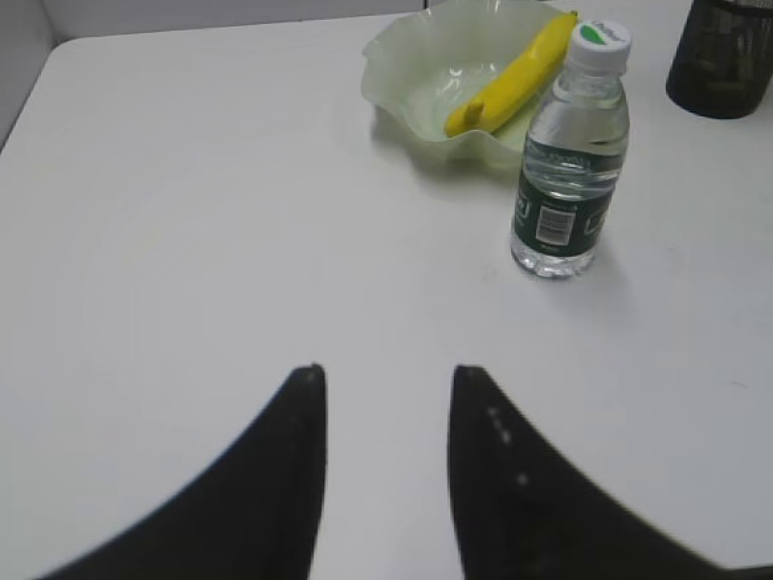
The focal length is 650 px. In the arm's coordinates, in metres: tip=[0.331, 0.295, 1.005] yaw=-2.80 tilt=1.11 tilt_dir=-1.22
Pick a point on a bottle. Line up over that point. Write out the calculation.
Bottle: pixel (576, 143)
Where the gripper would land: below the image
Offset right in the image ~ 0.107 m
Offset up in the image ~ 0.228 m
Image right, in the arm's axes = (cos(yaw), sin(yaw)) = (cos(-2.80), sin(-2.80)) = (-0.942, -0.335)
Image up, in the arm's axes = (-sin(yaw), cos(yaw)) = (0.335, -0.942)
Move = offset right * image right + offset up * image up = 0.107 * (-0.942, -0.335) + 0.228 * (0.335, -0.942) = (-0.024, -0.251) m
Goal = tip + move = (0.331, 0.295) + (-0.024, -0.251) = (0.307, 0.044) m
Distance to move = sqrt((-0.024)**2 + (-0.251)**2) = 0.252 m
Lined up before moving (within 0.02 m)? 0.252 >= 0.02, so no
